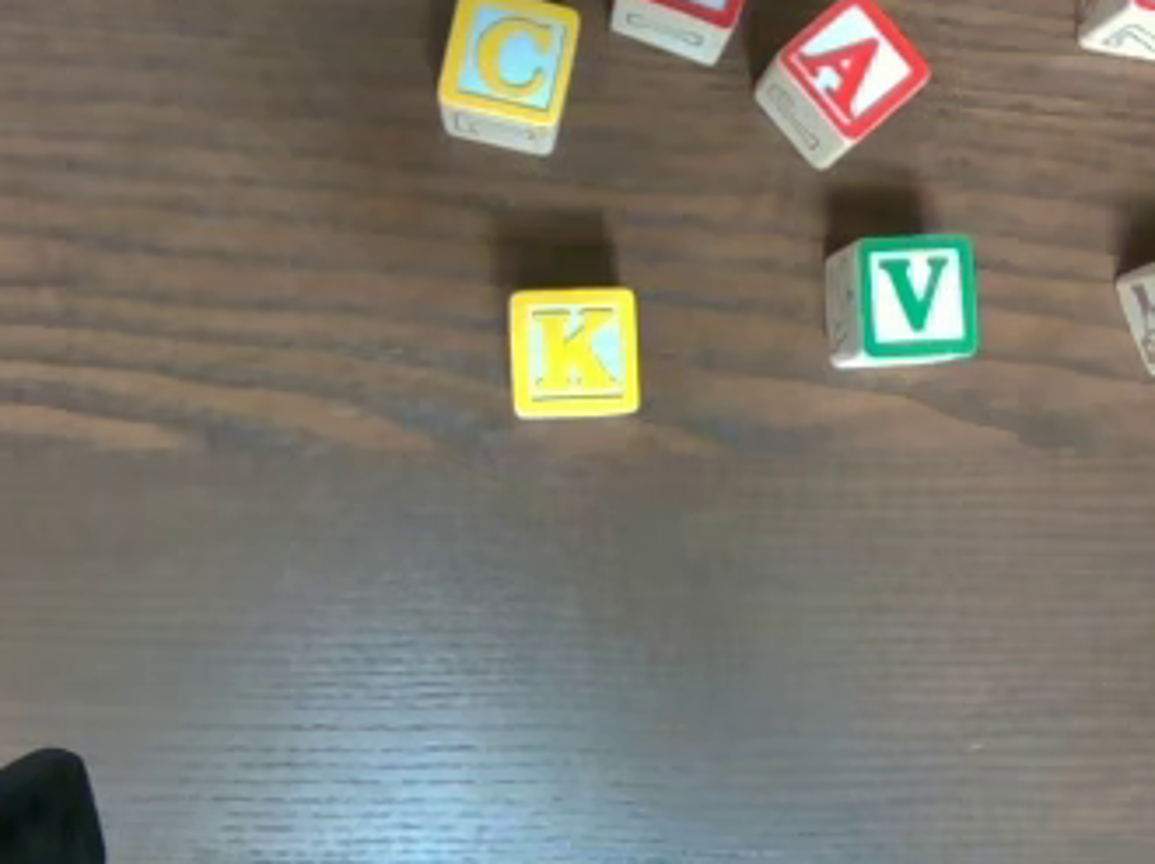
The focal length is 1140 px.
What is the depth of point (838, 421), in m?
0.311
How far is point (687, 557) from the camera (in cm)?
30.6
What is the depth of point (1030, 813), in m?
0.315
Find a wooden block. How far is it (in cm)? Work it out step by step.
Position in the image: (512, 43)
Opposite edges: (445, 57), (568, 84)
Span in pixels = sqrt((568 - 445)**2 + (84 - 57)**2) = 126 px
True span ~ 3.0 cm
Depth = focal length * true span / span in pixels = 1140 * 3.0 / 126 = 27.1 cm
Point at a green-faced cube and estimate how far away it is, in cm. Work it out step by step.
Position in the image: (901, 278)
Opposite edges: (898, 240), (905, 366)
Span in pixels = sqrt((905 - 898)**2 + (366 - 240)**2) = 126 px
True span ~ 3.1 cm
Depth = focal length * true span / span in pixels = 1140 * 3.1 / 126 = 28.0 cm
